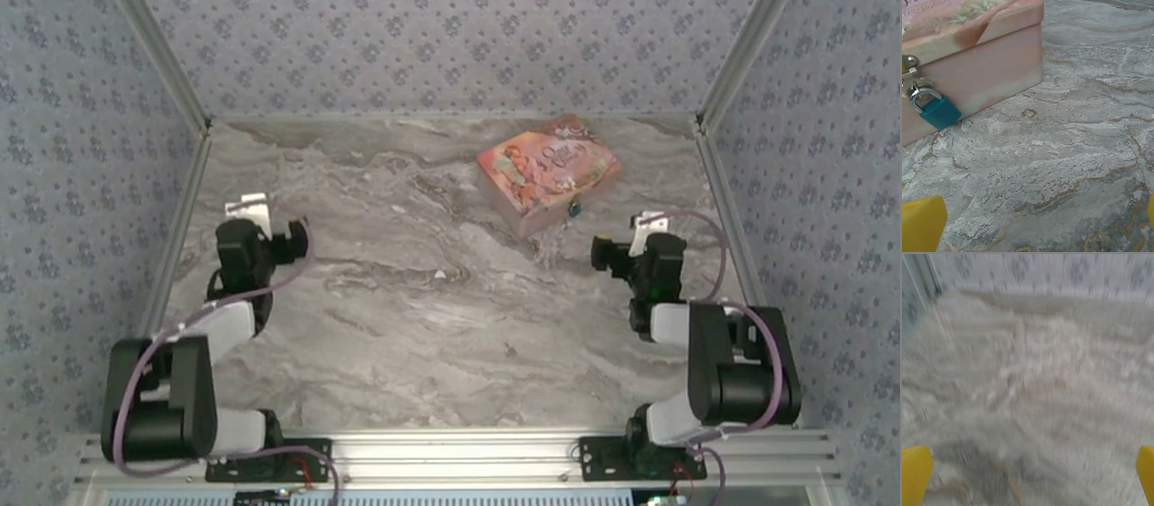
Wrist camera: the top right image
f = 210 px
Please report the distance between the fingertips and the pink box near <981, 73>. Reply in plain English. About 13.1 cm straight-line.
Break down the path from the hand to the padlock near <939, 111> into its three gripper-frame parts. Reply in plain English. To get to the padlock near <939, 111>: 8.7 cm left, 1.2 cm up and 8.7 cm forward.
